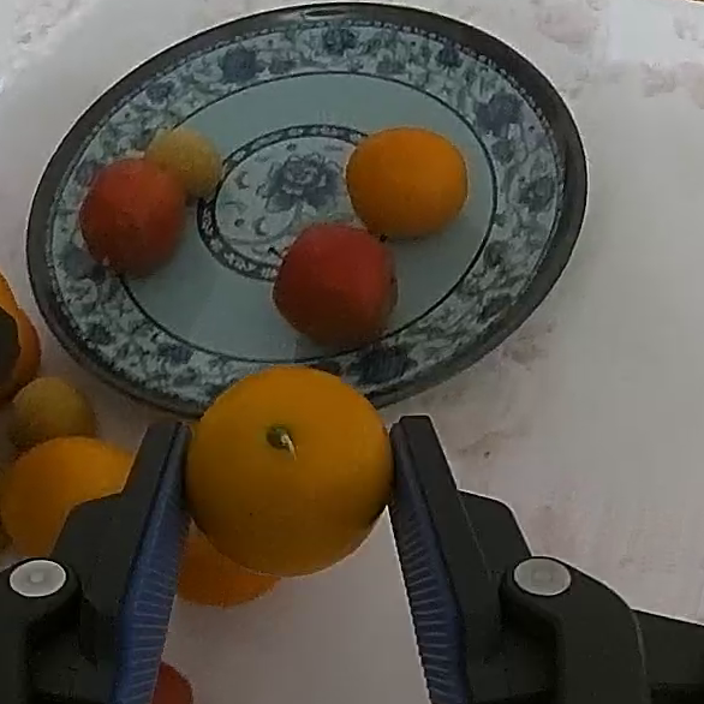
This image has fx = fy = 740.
Seen from behind a backlit sign showing this photo, does the orange seen at (290,463) appear to the left or right of the yellow fruit seen at (49,409)?
=> left
An arm moving in from the image's right side grabs the first object it reaches horizontally. Which is it, the orange seen at (290,463) or the yellow fruit seen at (49,409)?
=> the orange
